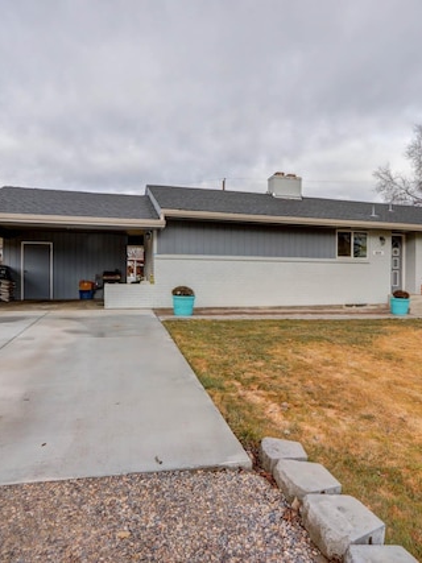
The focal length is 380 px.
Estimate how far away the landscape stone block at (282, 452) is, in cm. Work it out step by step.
Opposite edges: (259, 456), (308, 456)
True size ≈ 31.2 cm
Size in the image = 308 − 259 = 49 px
Distance = focal length × true size ÷ size in the image = 380 × 31.2 ÷ 49 = 242.0 cm
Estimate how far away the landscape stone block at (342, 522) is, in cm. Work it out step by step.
Opposite edges: (304, 526), (385, 526)
True size ≈ 36.7 cm
Size in the image = 385 − 304 = 81 px
Distance = focal length × true size ÷ size in the image = 380 × 36.7 ÷ 81 = 172.2 cm
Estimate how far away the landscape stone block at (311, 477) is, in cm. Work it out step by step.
Opposite edges: (277, 485), (337, 480)
True size ≈ 33.5 cm
Size in the image = √((337 − 277)² + (485 − 480)²) = 60 px
Distance = focal length × true size ÷ size in the image = 380 × 33.5 ÷ 60 = 212.2 cm
